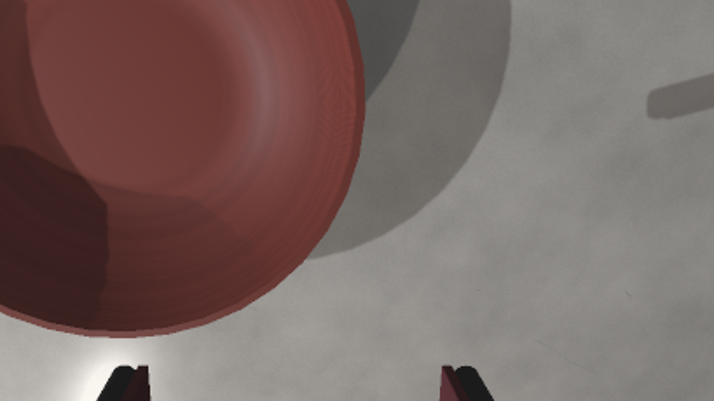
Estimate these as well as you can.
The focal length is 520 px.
Input: How far does the camera sit from the bowl at (x=91, y=88) in cm?
Output: Relative to the camera, the bowl at (x=91, y=88) sits at a depth of 18.2 cm.
Input: What's the z-distance of the spot at pixel (x=510, y=255) from the camera in cm?
Output: The spot at pixel (x=510, y=255) appears at a camera distance of 24.4 cm.
Input: Tell me if the spot at pixel (x=229, y=380) is farther away than the spot at pixel (x=124, y=156). True or false?
Output: true
Input: how far away is the spot at pixel (x=0, y=377) from the camera in this shot
Use cm.
Output: Along the camera's viewing axis, the spot at pixel (x=0, y=377) is 22.3 cm out.
Input: Tell me the distance between the camera and the spot at pixel (x=131, y=349). Use cm.
Output: The distance between the lens and the spot at pixel (x=131, y=349) is 23.0 cm.
Input: Estimate depth: the spot at pixel (x=386, y=271). Use cm.
Output: The z-distance from the camera to the spot at pixel (x=386, y=271) is 23.7 cm.
Input: What's the camera's distance to the spot at pixel (x=486, y=44) in cm?
Output: The z-distance from the camera to the spot at pixel (x=486, y=44) is 20.7 cm.
Input: Compute the norm of the vector from the bowl at (x=91, y=88) to the spot at pixel (x=510, y=255). Use cm.
Output: A straight line from the bowl at (x=91, y=88) to the spot at pixel (x=510, y=255) would be 18.8 cm long.
